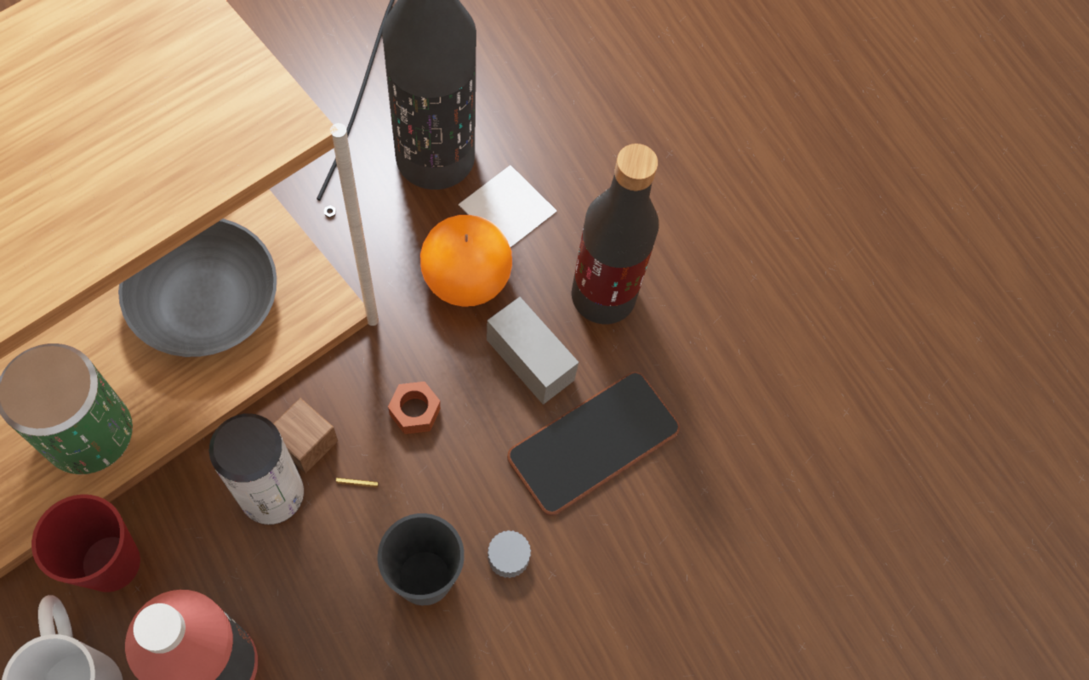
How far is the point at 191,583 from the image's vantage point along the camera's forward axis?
95.8cm

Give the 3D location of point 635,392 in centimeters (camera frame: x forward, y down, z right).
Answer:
(103.7, 4.6, 8.0)

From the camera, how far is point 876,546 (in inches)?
39.54

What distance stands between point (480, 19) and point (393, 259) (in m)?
0.28

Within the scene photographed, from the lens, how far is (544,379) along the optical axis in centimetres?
99.9

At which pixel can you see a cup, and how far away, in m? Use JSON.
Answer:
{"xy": [85, 544], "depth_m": 0.951}

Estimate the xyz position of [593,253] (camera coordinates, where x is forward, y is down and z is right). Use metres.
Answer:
(0.961, -0.070, 0.040)

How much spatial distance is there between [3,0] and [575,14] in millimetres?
566

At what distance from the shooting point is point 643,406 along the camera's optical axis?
103.2cm

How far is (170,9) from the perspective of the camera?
802mm

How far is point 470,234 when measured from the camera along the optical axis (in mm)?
1013

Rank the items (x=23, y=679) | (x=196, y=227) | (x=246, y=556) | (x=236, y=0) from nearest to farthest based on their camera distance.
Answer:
1. (x=196, y=227)
2. (x=23, y=679)
3. (x=246, y=556)
4. (x=236, y=0)

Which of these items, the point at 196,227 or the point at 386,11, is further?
the point at 386,11

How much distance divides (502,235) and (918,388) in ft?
1.31

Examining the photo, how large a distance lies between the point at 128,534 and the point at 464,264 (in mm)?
344

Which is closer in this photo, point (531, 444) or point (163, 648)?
point (163, 648)

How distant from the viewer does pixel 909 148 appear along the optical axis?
1163 mm

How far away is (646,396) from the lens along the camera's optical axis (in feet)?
3.40
